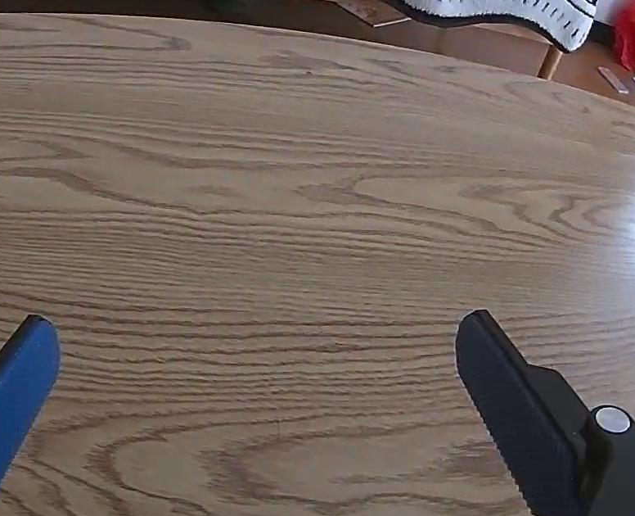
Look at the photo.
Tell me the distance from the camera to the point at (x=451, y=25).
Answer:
Around 94.9 cm
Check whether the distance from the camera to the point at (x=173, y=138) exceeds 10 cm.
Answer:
Yes
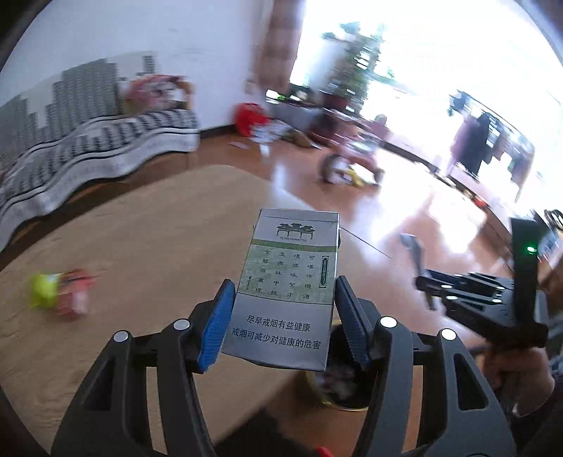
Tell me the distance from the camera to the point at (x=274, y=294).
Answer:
Around 11.6 cm
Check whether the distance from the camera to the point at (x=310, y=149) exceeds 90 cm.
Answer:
Yes
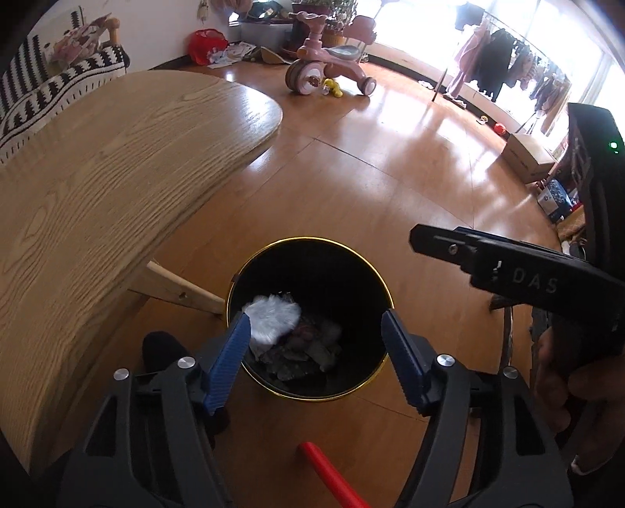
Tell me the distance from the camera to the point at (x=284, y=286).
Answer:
Around 49.7 cm
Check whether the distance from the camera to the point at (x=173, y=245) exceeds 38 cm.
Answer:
Yes
